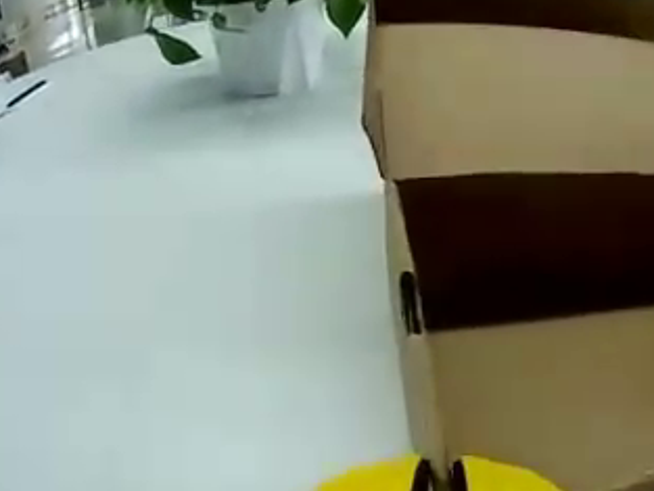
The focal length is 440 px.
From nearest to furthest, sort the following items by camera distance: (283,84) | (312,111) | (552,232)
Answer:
1. (552,232)
2. (312,111)
3. (283,84)

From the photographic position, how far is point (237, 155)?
43.1cm

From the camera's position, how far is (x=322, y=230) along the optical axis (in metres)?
0.328

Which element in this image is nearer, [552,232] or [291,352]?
[552,232]

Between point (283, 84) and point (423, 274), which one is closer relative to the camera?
point (423, 274)

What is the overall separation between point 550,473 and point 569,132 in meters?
0.185

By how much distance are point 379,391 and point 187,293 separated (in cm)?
15.3

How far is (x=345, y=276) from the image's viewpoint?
0.290 m

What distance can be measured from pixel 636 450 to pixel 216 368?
0.768ft

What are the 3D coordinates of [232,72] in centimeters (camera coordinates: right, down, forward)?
(-12.9, -21.6, 52.4)

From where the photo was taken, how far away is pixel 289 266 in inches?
12.01

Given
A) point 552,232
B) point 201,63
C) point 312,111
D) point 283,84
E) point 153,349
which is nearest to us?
point 552,232

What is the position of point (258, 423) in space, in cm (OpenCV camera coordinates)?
(-4.1, 9.2, 22.0)

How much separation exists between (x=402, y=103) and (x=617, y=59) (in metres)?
0.163

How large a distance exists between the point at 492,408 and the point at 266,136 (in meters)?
0.353

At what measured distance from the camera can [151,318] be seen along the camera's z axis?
286 mm

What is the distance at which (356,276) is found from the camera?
28.9cm

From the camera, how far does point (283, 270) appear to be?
0.302 meters

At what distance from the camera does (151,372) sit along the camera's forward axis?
0.252 meters

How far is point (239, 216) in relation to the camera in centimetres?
35.4

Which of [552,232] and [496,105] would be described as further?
[496,105]

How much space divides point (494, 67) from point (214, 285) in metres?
0.233

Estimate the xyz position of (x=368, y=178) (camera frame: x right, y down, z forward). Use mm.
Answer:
(35, -57, 374)
